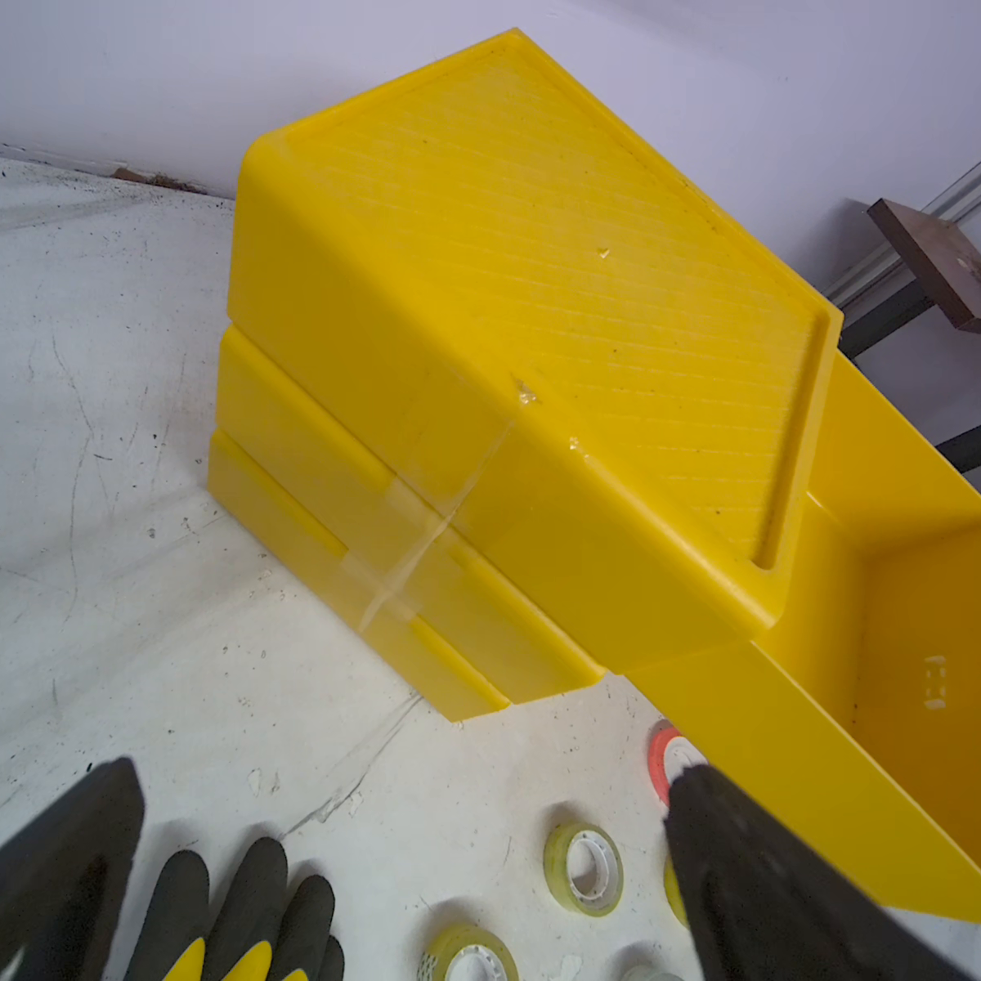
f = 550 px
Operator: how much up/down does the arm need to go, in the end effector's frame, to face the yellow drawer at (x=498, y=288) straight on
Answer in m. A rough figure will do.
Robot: In the wrist view, the vertical jog that puts the tool tip in line with the yellow drawer at (x=498, y=288) is 0.06 m up.
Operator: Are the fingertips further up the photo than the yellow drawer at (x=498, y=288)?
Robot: No.
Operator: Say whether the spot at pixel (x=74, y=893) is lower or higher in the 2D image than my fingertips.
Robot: The spot at pixel (x=74, y=893) is lower in the 2D image.
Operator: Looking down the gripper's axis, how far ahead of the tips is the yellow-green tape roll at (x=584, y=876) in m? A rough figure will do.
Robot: Along where the gripper points, the separation between its tips and the yellow-green tape roll at (x=584, y=876) is 0.13 m.
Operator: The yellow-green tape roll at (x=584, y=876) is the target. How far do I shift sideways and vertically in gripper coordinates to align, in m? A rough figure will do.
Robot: The in-plane displacement from the gripper axis to the yellow-green tape roll at (x=584, y=876) amounts to 0.10 m right and 0.25 m down.
